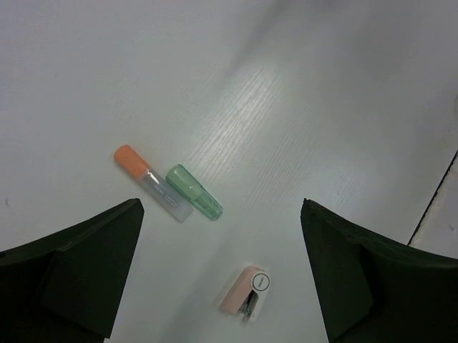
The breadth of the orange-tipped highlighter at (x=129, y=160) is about 24 mm.
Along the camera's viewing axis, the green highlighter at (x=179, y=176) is 348 mm out.
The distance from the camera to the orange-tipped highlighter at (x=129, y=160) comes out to 338 mm.
